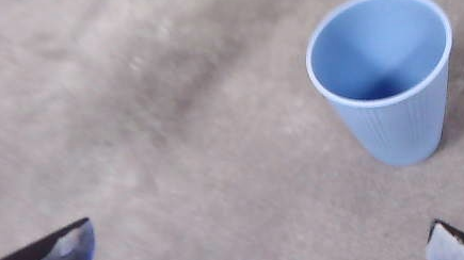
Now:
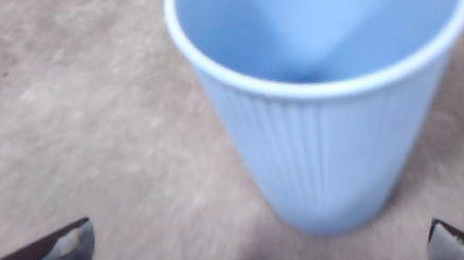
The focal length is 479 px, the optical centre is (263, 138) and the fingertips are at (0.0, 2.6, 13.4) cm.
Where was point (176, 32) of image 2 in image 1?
[312, 76]
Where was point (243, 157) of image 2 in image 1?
[347, 126]
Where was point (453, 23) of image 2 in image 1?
[443, 59]
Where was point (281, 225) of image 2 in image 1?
[373, 160]
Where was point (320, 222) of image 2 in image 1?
[394, 159]
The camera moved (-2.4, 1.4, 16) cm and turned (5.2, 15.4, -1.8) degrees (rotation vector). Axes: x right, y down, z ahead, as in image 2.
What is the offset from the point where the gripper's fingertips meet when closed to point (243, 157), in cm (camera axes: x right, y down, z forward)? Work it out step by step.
Match in image 1: (347, 126)
Lens distortion: small, but the point shifts too little to triangulate reliably
Depth by eye ≈ 16.9 cm
Right of the camera = (x - centre x) * depth / focal length = (243 - 263) * 16.9 / 479 = -0.7 cm
Down from the camera = (y - centre y) * depth / focal length = (157 - 138) * 16.9 / 479 = 0.7 cm
From the fingertips = (right, down, depth) - fingertips = (-0.7, 0.7, 16.9) - (0.0, 2.6, 13.4) = (-0.7, -1.9, 3.5) cm
Between the fingers? no
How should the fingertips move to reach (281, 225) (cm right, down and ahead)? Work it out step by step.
Match in image 1: (373, 160)
Lens distortion: small
With the camera's turn undone = (373, 160) rotated by (-5.2, -15.4, 1.8) degrees = (241, 204)
Disparity in x = 241 - 281 = -40 px
Pixels from centre = 241 - 263 = -22 px
Depth = (focal length * move right - pixels from centre * move ahead) / disparity = (479 * (-2.4) - (-22) * 16) / (-40) = (-1149.6 - (-352)) / (-40) = -797.6 / (-40) = 19.9 cm
Right of the camera = (x - centre x) * depth / focal length = (281 - 263) * 19.9 / 479 = 0.7 cm
Down from the camera = (y - centre y) * depth / focal length = (225 - 138) * 19.9 / 479 = 3.6 cm
From the fingertips = (right, down, depth) - fingertips = (0.7, 3.6, 19.9) - (0.0, 2.6, 13.4) = (0.7, 1.0, 6.5) cm
Between the fingers? no
